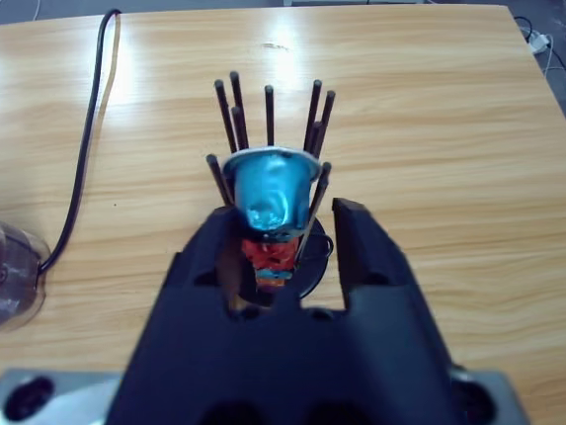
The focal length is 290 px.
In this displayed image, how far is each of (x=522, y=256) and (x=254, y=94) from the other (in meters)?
0.35

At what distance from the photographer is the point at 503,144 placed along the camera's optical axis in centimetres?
35.8

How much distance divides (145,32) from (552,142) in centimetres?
55.0

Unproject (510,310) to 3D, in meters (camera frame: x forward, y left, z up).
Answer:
(0.285, -0.226, -0.098)

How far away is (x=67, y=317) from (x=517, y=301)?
1.425ft

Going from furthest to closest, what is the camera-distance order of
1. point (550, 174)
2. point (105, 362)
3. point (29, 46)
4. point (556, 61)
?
point (556, 61), point (29, 46), point (550, 174), point (105, 362)

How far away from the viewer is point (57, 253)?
0.28m

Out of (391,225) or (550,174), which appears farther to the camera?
(550,174)

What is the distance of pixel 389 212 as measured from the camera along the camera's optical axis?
31.8cm

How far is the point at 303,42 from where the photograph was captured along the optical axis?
1.323 ft

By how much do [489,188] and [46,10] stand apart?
2.07 meters

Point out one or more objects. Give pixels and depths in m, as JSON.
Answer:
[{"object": "capsule rack", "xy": [314, 259], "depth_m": 0.288}]

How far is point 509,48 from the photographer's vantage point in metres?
0.42

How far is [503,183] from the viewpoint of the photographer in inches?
13.29

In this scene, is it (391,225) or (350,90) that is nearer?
(391,225)

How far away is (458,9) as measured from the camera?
0.45 meters

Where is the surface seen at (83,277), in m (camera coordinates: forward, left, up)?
(0.281, 0.192, -0.062)

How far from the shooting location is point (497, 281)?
0.29 metres
